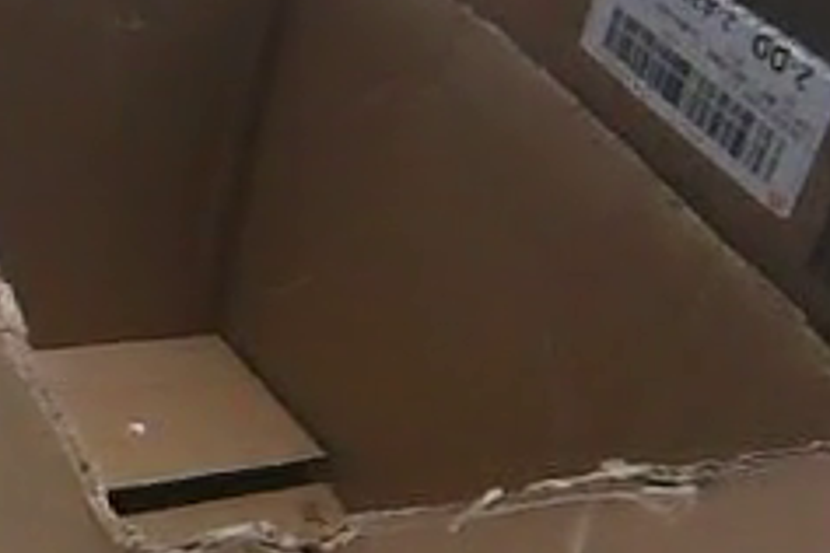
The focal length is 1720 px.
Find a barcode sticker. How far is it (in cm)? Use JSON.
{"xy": [677, 40], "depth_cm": 51.4}
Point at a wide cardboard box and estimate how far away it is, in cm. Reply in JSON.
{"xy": [218, 351], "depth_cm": 74.3}
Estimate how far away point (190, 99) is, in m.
0.678
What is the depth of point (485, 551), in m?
0.370
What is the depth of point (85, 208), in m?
0.685
